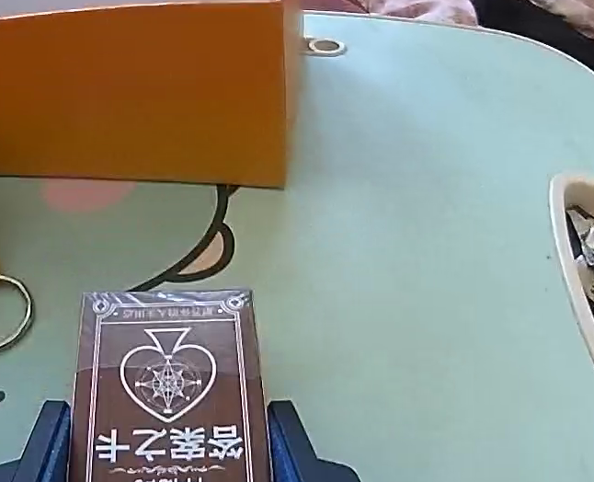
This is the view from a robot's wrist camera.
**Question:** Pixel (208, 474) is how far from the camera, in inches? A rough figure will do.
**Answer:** 4 inches

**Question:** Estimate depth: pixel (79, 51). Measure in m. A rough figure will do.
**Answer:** 0.16 meters

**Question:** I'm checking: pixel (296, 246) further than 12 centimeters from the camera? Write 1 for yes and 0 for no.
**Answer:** 1

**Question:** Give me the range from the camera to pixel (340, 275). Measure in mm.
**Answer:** 166 millimeters

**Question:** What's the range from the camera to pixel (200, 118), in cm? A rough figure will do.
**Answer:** 17 centimeters

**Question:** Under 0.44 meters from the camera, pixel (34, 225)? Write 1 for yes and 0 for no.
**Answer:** 1

